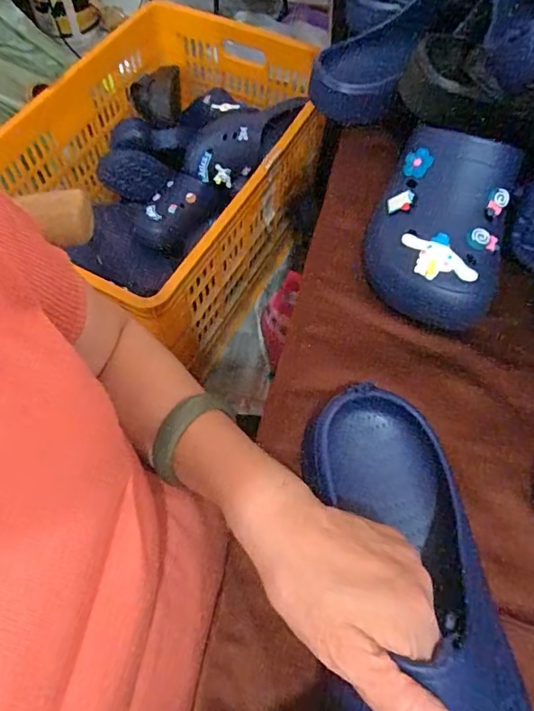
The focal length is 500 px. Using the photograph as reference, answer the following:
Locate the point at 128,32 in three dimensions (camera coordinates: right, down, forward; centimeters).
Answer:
(-29.4, -68.5, 98.3)

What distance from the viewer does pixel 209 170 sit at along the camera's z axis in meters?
1.021

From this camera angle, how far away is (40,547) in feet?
0.677

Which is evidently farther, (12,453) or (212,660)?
(212,660)

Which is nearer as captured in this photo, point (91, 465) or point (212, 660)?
point (91, 465)

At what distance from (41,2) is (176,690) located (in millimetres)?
1663

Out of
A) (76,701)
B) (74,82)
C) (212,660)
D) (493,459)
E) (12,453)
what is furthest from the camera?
(74,82)

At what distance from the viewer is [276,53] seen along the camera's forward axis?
96.4 centimetres

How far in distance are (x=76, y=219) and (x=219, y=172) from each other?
74.2 cm

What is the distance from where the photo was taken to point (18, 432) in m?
0.208

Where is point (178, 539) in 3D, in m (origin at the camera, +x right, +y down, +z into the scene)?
(-0.061, 0.122, 0.346)

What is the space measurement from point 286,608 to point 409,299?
26.5cm

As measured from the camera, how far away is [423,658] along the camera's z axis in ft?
0.794

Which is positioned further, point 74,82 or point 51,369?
point 74,82

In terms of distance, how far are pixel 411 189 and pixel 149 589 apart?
0.360 meters

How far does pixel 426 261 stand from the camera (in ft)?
1.324

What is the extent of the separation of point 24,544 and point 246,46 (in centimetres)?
106.0

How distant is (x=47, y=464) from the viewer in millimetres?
215

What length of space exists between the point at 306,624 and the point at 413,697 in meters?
0.050

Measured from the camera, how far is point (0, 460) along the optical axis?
0.655 feet

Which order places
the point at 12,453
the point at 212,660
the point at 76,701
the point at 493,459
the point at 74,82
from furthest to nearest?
the point at 74,82 > the point at 493,459 > the point at 212,660 > the point at 76,701 > the point at 12,453

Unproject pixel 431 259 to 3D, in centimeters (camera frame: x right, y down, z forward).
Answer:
(12.7, -7.7, 40.2)

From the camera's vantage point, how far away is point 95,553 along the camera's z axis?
0.234 meters
